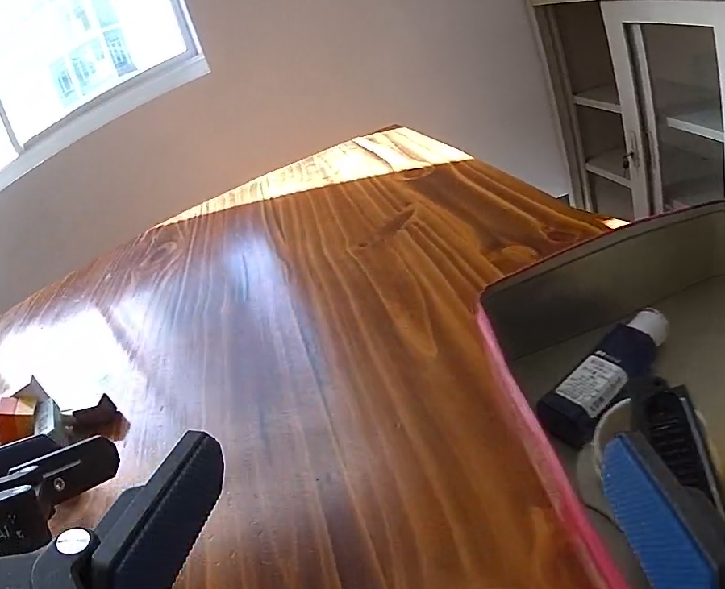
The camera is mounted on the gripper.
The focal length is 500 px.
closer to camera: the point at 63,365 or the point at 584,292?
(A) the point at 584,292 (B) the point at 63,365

(A)

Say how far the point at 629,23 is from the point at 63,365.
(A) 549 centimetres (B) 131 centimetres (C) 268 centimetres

(B)

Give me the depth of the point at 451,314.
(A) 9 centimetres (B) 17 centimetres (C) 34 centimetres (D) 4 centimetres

(C)

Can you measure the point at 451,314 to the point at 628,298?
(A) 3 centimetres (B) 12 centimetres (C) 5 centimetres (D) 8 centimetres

(B)

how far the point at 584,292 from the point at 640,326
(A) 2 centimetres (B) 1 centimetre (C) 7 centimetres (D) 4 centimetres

(D)

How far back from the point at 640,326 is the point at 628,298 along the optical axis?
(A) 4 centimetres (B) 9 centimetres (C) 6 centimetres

(A)

